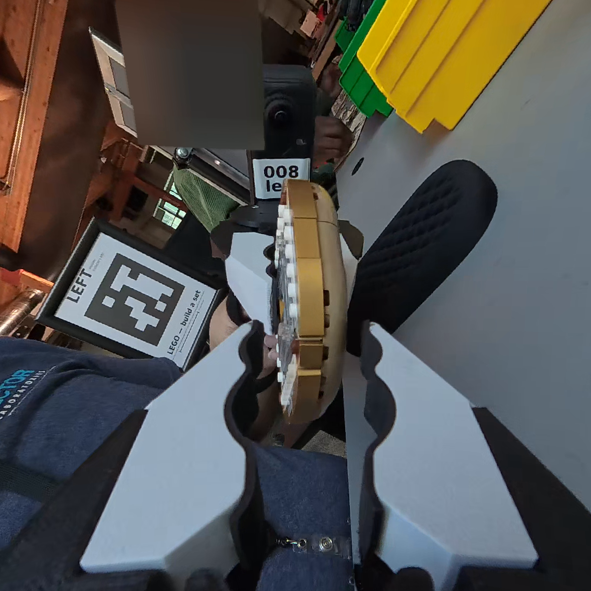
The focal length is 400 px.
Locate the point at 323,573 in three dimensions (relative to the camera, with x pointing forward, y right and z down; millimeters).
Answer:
(230, 18, 178)

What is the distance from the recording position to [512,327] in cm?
22.1

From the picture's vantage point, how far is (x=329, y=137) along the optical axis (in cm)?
93.3

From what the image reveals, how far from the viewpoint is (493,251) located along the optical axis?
0.894 feet

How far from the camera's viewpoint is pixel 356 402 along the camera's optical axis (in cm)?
33.0

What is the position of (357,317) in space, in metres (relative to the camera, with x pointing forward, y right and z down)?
(0.370, 0.058, 0.024)

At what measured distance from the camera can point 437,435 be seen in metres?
0.08

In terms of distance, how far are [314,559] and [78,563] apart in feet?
0.74

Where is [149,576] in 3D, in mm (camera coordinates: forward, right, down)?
(56, -22, 43)

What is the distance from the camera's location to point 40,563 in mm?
58

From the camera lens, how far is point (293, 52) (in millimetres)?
5315

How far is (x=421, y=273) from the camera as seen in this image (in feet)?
1.02

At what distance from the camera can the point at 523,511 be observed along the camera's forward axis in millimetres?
63

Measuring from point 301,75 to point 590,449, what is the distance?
0.25 m
